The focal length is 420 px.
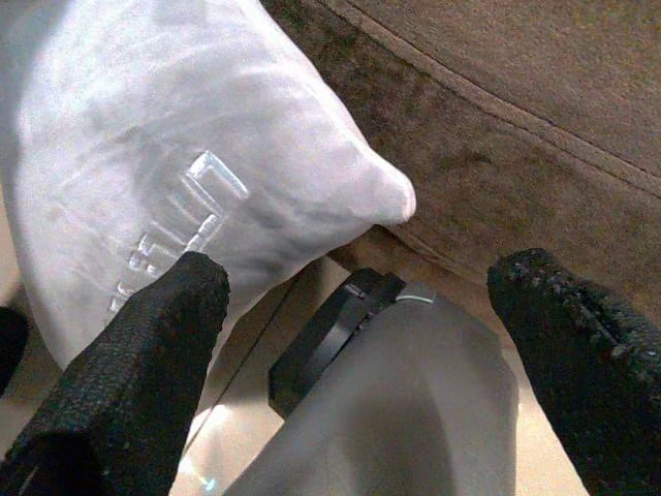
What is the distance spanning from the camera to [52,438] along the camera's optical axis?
0.174 ft

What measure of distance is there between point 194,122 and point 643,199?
21.1 centimetres

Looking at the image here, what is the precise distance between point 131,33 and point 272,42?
0.200 feet

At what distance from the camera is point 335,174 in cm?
16.3

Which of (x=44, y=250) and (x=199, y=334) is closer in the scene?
(x=199, y=334)

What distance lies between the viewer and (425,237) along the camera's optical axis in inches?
11.85

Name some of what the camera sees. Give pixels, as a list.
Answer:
- black band (331, 330)

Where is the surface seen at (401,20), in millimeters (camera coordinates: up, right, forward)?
(110, 36, 208)

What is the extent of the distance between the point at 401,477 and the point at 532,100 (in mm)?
174

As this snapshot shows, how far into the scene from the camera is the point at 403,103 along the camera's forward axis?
0.227 metres

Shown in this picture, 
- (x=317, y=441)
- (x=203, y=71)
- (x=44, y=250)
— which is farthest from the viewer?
(x=44, y=250)

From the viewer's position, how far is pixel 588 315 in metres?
0.070

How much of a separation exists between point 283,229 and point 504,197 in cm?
13.2

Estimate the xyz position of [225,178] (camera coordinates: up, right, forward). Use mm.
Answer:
(26, -43, 173)

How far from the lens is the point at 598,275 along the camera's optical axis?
0.247m

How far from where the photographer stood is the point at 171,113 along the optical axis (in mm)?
174

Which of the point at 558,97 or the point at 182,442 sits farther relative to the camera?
the point at 558,97

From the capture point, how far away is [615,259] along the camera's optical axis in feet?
0.760
